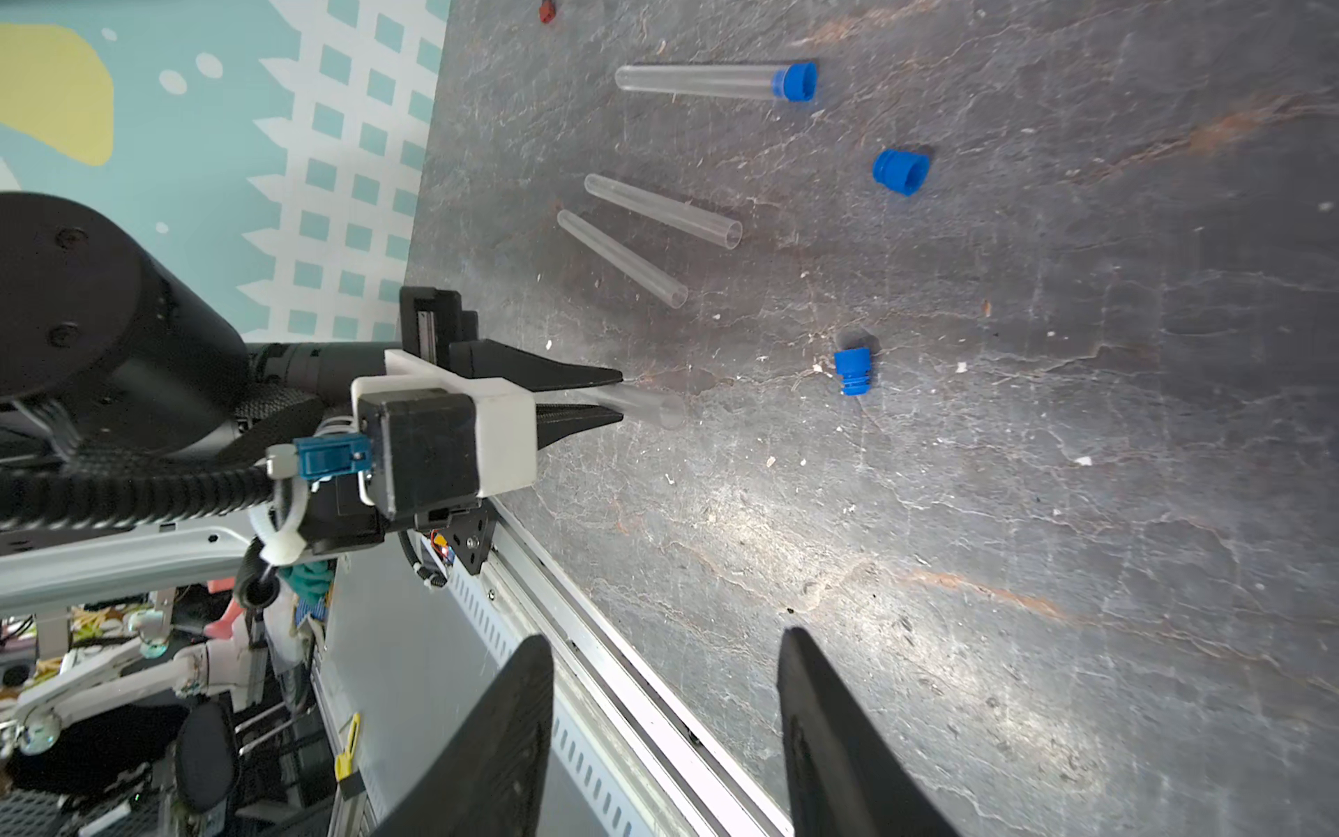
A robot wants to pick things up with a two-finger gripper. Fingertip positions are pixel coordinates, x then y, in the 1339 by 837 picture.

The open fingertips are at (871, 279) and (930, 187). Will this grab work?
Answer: No

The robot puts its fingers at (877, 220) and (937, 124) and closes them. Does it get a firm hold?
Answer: Yes

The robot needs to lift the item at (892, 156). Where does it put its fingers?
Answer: [[862, 206], [950, 133]]

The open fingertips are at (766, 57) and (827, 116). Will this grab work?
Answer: Yes

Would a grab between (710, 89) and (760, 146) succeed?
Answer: No

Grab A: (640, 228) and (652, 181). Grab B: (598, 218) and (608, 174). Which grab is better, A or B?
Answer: A

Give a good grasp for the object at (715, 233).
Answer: [[646, 249], [673, 167]]

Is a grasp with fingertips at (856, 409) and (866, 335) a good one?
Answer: Yes

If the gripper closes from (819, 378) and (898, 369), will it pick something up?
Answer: Yes

